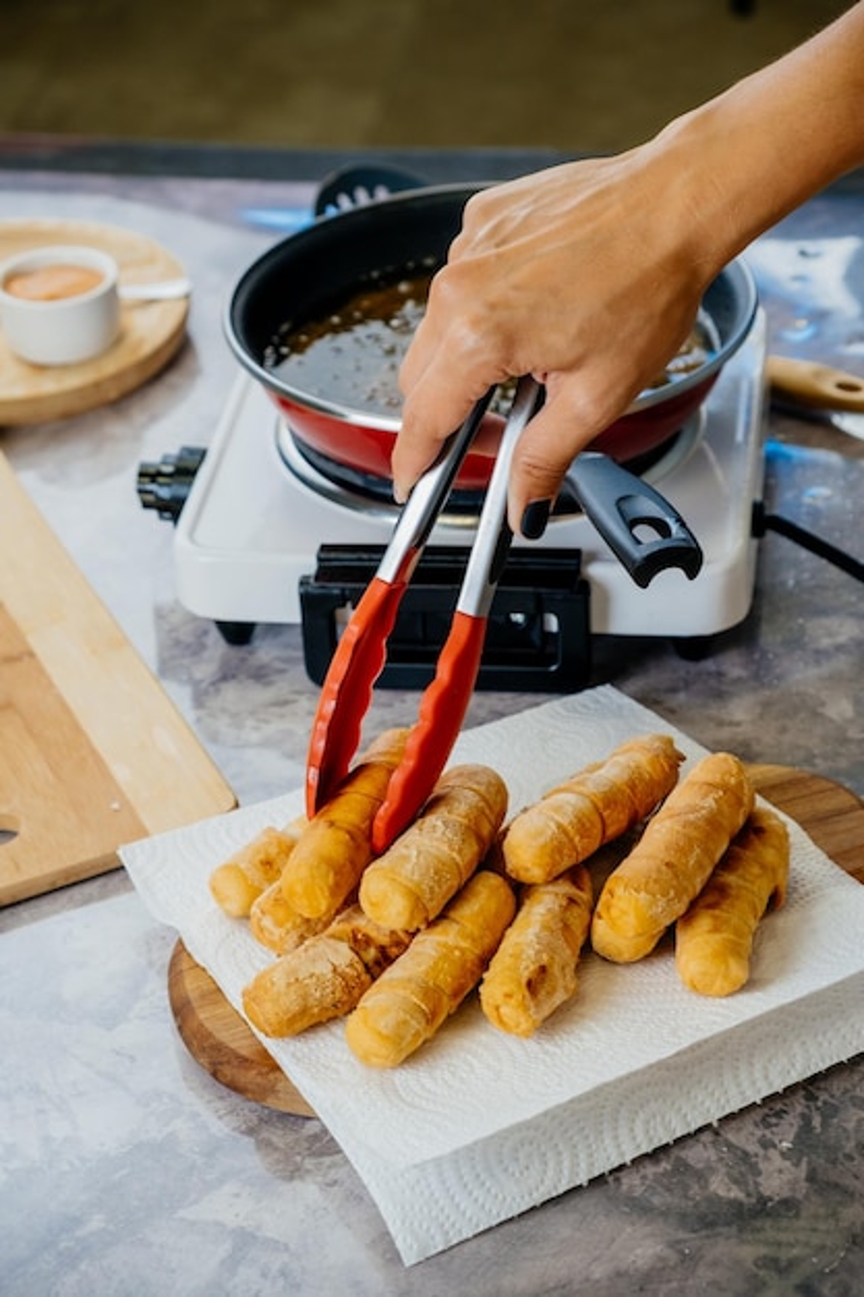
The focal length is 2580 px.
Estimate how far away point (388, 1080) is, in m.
0.880
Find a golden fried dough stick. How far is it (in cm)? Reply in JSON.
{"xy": [672, 858], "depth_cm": 91.7}
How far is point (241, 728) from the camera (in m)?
1.094
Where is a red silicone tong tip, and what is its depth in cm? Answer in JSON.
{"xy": [432, 730], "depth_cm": 93.9}
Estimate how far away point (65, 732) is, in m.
1.085
